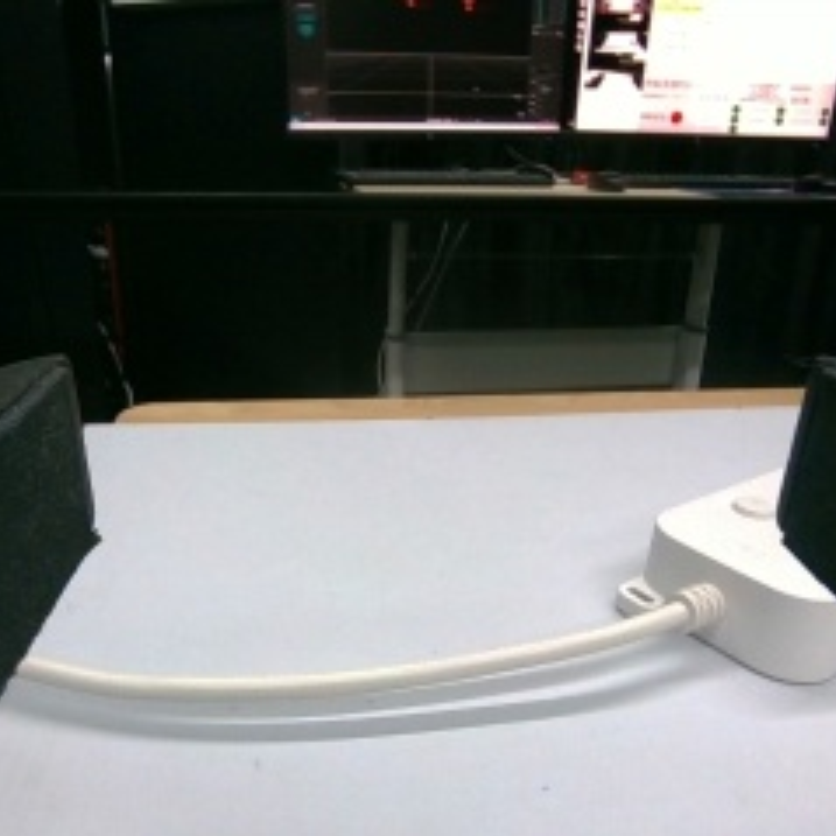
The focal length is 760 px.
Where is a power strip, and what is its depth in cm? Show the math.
Position in the image: (746, 585)
Edge pixels: (681, 506), (778, 680)
Apparent size = sqrt((778 - 681)**2 + (680 - 506)**2) = 199 px
Actual size ~ 6.7 cm
Distance from the camera = focal length * actual size / apparent size = 760 * 6.7 / 199 = 25.6 cm
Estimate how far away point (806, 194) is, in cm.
150.7
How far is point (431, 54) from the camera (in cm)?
163.8
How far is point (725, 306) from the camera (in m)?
2.505
